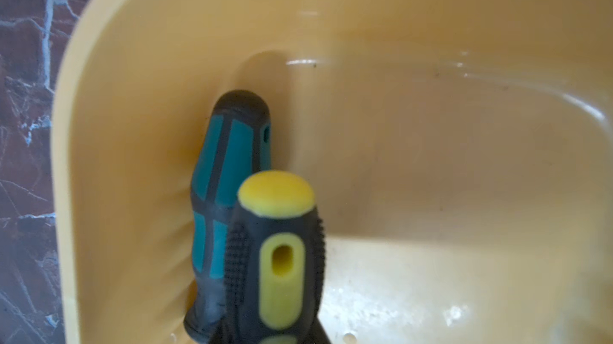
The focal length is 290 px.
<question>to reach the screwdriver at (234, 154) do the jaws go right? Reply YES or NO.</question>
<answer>NO</answer>
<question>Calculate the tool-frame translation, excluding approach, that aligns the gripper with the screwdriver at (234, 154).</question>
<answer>left: 0.4 inches and up: 1.9 inches</answer>
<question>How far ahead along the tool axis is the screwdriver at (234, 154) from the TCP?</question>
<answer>0.9 inches</answer>
